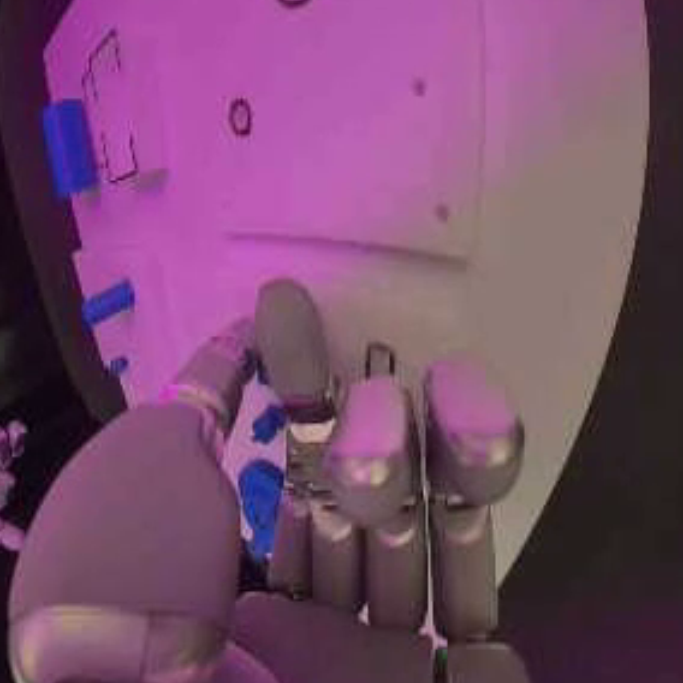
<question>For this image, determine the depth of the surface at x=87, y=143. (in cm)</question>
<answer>18.6 centimetres.</answer>
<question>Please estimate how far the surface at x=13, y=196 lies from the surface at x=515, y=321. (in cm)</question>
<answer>68.5 centimetres.</answer>
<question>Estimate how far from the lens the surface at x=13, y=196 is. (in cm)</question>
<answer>36.6 centimetres.</answer>
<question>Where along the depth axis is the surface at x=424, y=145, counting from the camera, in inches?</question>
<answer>3.8 inches.</answer>
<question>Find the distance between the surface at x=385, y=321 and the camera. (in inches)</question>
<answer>4.9 inches.</answer>
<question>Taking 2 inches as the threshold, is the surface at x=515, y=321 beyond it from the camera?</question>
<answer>Yep.</answer>
